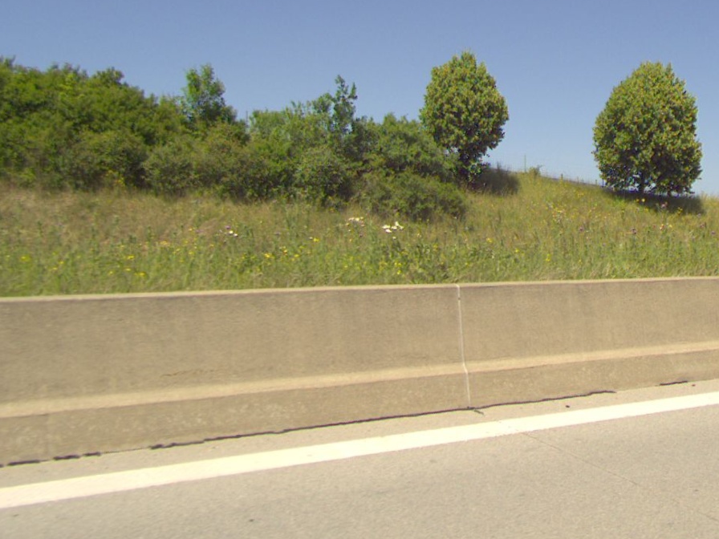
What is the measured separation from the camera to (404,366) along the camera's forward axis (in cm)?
597

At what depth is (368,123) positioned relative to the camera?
37.2 meters

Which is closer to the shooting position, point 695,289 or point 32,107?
point 695,289

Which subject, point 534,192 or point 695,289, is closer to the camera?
point 695,289

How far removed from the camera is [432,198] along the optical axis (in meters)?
36.3

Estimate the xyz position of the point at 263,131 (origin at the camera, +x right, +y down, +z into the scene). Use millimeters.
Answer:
(-4281, -6142, 37020)

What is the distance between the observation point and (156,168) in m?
32.3

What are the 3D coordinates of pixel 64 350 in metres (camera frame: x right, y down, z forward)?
(-1.77, 0.46, 5.18)

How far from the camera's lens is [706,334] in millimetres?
7221

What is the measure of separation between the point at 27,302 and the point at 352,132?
107 ft

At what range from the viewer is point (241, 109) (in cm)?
4078

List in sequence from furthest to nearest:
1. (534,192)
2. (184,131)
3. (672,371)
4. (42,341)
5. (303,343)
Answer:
1. (534,192)
2. (184,131)
3. (672,371)
4. (303,343)
5. (42,341)

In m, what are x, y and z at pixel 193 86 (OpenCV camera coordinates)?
(-7.25, -7.85, 36.11)

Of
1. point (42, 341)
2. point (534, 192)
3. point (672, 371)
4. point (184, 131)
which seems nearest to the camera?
point (42, 341)

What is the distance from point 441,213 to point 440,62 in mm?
9123

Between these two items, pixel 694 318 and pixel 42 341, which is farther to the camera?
pixel 694 318

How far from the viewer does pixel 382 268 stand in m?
6.61

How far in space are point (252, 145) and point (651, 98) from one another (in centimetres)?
2211

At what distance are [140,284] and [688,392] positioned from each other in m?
4.33

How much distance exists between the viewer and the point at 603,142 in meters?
43.3

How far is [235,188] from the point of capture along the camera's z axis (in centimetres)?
3380

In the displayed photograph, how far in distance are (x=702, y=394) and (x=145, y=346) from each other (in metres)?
4.28

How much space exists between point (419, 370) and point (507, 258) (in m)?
2.35
